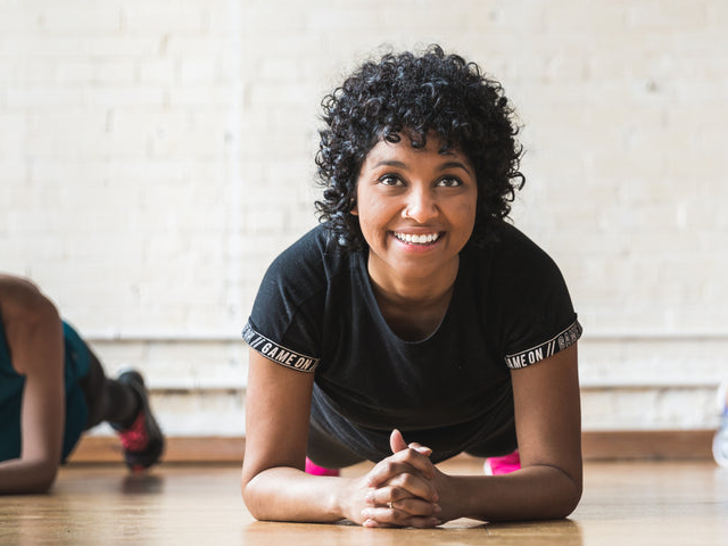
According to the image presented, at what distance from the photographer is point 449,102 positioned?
1807mm

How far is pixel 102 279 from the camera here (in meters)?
4.88

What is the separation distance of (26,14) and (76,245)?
3.20 ft

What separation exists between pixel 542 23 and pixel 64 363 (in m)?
2.50

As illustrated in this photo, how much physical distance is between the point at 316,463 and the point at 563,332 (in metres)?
0.96

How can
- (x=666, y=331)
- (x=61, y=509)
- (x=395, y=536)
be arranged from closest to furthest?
(x=395, y=536)
(x=61, y=509)
(x=666, y=331)

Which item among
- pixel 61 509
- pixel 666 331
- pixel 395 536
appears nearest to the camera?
pixel 395 536

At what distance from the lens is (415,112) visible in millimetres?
1791

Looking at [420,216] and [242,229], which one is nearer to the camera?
[420,216]

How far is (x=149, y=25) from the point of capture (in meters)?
4.87

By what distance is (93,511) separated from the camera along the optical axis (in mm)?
2358

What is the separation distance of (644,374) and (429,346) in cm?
300

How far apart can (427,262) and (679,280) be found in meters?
3.13

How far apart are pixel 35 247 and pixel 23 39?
86 cm

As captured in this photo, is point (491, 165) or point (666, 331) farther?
point (666, 331)

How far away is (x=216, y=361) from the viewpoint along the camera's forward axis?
4850 millimetres

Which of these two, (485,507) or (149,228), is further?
(149,228)

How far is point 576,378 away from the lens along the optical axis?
6.34 ft

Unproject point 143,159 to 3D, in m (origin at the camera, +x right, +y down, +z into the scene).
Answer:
(-0.90, -0.47, 4.87)

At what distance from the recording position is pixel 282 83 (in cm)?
482

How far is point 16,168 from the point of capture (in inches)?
192

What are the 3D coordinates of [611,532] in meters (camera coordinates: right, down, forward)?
(0.37, 0.38, 1.73)

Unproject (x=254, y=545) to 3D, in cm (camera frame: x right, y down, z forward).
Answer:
(-15, 37, 161)
